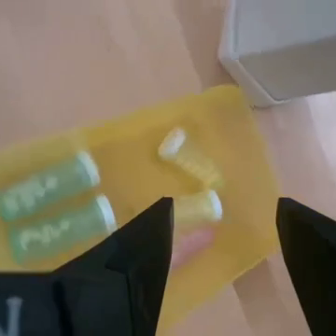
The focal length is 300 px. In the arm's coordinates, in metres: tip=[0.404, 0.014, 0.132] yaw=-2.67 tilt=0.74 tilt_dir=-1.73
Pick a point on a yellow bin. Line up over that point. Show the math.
Yellow bin: at (119, 168)
Going straight down, the gripper lands at: (115, 226)
Error right in the picture ≈ 0.001 m
Error up in the picture ≈ 0.048 m
Picture right, in the arm's axes = (cos(yaw), sin(yaw)) = (cos(-2.67), sin(-2.67)) = (-0.891, -0.454)
Picture up, in the arm's axes = (-sin(yaw), cos(yaw)) = (0.454, -0.891)
Move = error right * picture right + error up * picture up = 0.001 * (-0.891, -0.454) + 0.048 * (0.454, -0.891) = (0.021, -0.043) m
Goal = tip + move = (0.404, 0.014) + (0.021, -0.043) = (0.425, -0.029) m
Distance to move = sqrt(0.021^2 + (-0.043)^2) = 0.048 m
Lined up to begin with (within 0.02 m)? 0.048 >= 0.02, so no
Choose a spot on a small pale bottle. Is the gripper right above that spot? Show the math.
Small pale bottle: at (186, 153)
Going straight down, the gripper lands at: (115, 226)
Error right in the picture ≈ 0.063 m
Error up in the picture ≈ 0.068 m
Picture right, in the arm's axes = (cos(yaw), sin(yaw)) = (cos(-2.67), sin(-2.67)) = (-0.891, -0.454)
Picture up, in the arm's axes = (-sin(yaw), cos(yaw)) = (0.454, -0.891)
Move = error right * picture right + error up * picture up = 0.063 * (-0.891, -0.454) + 0.068 * (0.454, -0.891) = (-0.025, -0.089) m
Goal = tip + move = (0.404, 0.014) + (-0.025, -0.089) = (0.379, -0.075) m
Distance to move = sqrt((-0.025)^2 + (-0.089)^2) = 0.092 m
Lined up (within 0.02 m)? 0.092 >= 0.02, so no
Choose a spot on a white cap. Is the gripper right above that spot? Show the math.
White cap: at (216, 204)
Going straight down, the gripper lands at: (115, 226)
Error right in the picture ≈ 0.086 m
Error up in the picture ≈ 0.020 m
Picture right, in the arm's axes = (cos(yaw), sin(yaw)) = (cos(-2.67), sin(-2.67)) = (-0.891, -0.454)
Picture up, in the arm's axes = (-sin(yaw), cos(yaw)) = (0.454, -0.891)
Move = error right * picture right + error up * picture up = 0.086 * (-0.891, -0.454) + 0.020 * (0.454, -0.891) = (-0.068, -0.057) m
Goal = tip + move = (0.404, 0.014) + (-0.068, -0.057) = (0.336, -0.043) m
Distance to move = sqrt((-0.068)^2 + (-0.057)^2) = 0.089 m
Lined up (within 0.02 m)? 0.089 >= 0.02, so no
